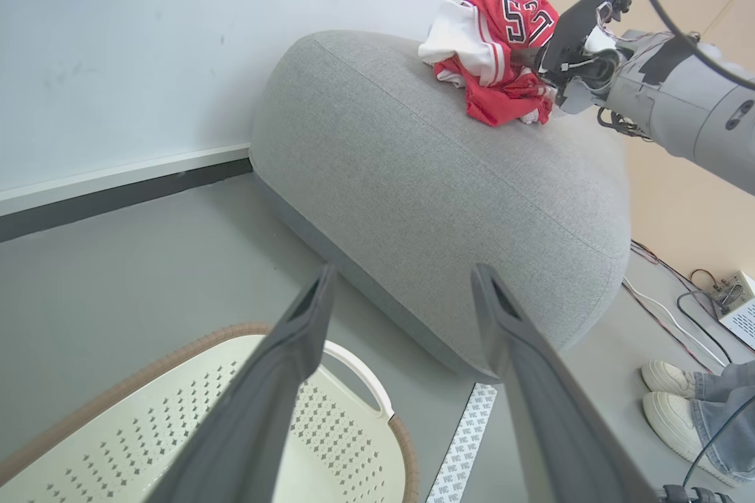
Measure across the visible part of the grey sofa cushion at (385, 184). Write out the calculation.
True span ≈ 55.2 cm
Opposite edges: (253, 130), (619, 281)
Span in the image = √((619 − 253)² + (281 − 130)²) = 396 px
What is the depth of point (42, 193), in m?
0.407
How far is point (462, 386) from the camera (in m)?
0.575
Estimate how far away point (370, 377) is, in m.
0.329
